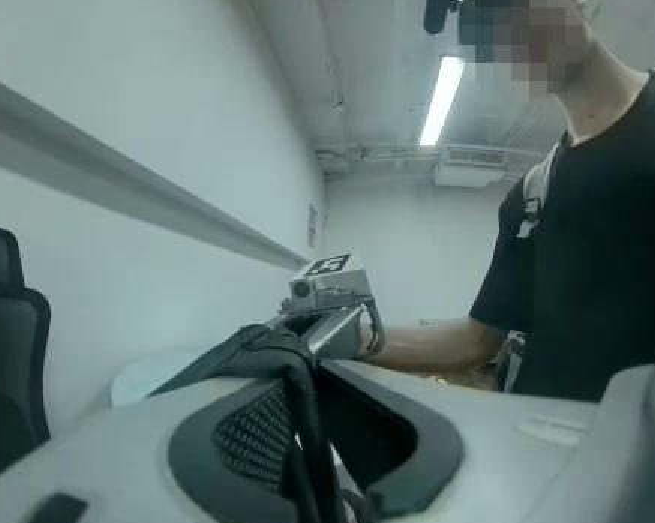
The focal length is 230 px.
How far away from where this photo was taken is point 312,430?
9.1cm

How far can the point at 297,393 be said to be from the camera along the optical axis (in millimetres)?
89

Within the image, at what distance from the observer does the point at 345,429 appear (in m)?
0.086

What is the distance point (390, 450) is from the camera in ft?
0.212

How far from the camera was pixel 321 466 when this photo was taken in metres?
0.090

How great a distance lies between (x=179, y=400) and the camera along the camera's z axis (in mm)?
60

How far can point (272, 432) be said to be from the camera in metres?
0.073
